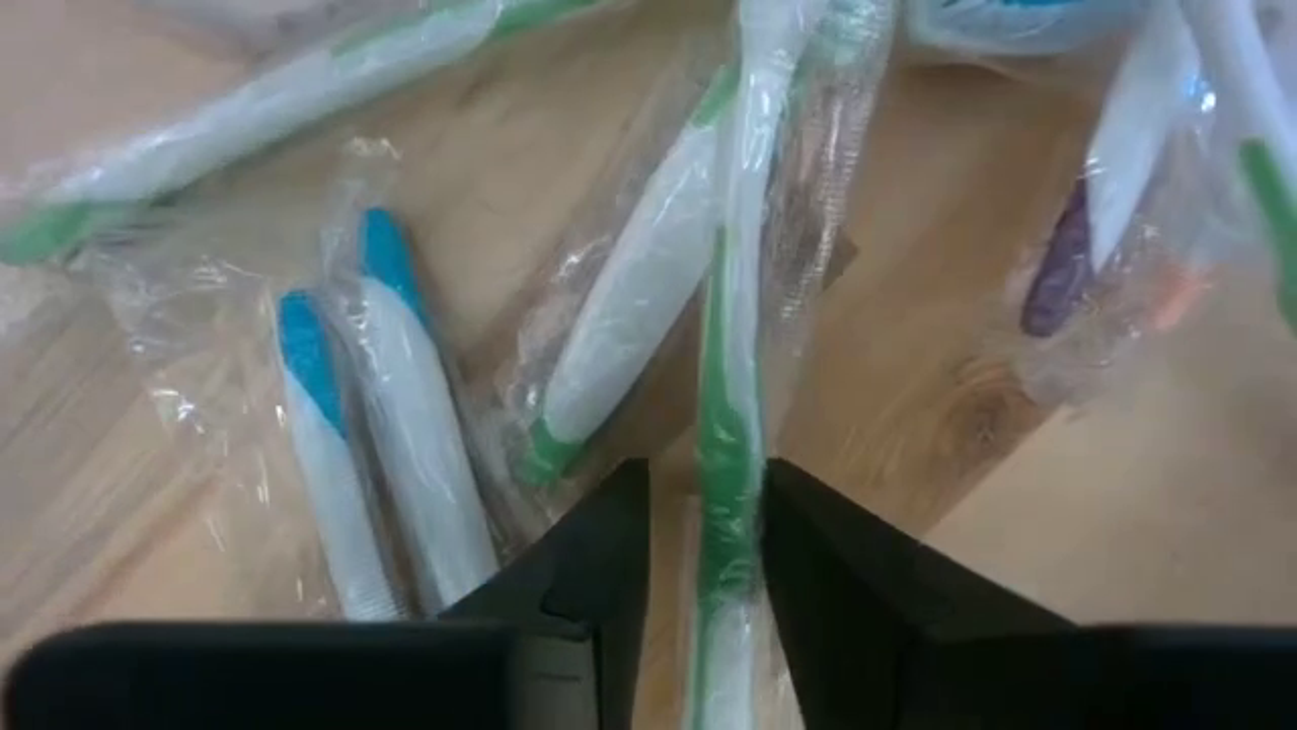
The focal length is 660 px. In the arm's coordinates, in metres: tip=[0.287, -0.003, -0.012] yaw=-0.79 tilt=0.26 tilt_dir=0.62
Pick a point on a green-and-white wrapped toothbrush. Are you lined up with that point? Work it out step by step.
Green-and-white wrapped toothbrush: pixel (726, 345)
Going straight down, the gripper lands at: (713, 485)
Offset right in the image ≈ 0.001 m
Offset up in the image ≈ 0.023 m
Image right, in the arm's axes = (cos(yaw), sin(yaw)) = (cos(-0.79), sin(-0.79)) = (0.704, -0.710)
Image up, in the arm's axes = (-sin(yaw), cos(yaw)) = (0.710, 0.704)
Move = offset right · image right + offset up · image up = 0.001 · (0.704, -0.710) + 0.023 · (0.710, 0.704) = (0.017, 0.015) m
Goal = tip + move = (0.287, -0.003) + (0.017, 0.015) = (0.304, 0.012) m
Length of the move = √(0.017² + 0.015²) = 0.023 m
Lined up (within 0.02 m)? 0.023 ≥ 0.02, so no
